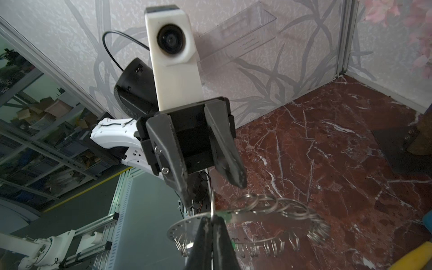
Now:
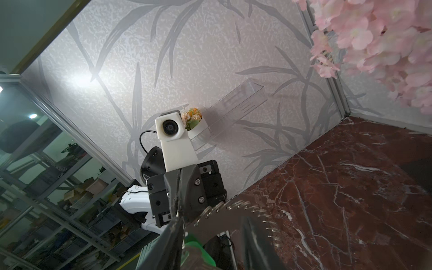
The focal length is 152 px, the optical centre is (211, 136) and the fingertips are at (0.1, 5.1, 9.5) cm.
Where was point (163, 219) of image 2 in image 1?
[160, 169]
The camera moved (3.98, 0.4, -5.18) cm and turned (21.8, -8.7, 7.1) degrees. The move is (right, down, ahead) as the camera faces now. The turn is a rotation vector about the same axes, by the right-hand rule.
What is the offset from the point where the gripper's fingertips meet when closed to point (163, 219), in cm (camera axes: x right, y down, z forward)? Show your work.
In image 1: (160, 169)
Lens distortion: small, but non-square pixels can throw off triangulation
Depth by eye ~ 20.9 cm
Right of the camera ~ -6.5 cm
Down from the camera ~ 10.7 cm
Offset = (right, down, depth) - fingertips = (-6.5, 10.7, 20.9) - (0.1, 5.1, 9.5) = (-6.6, 5.6, 11.4) cm
Would closing now pinch that exact spot? no
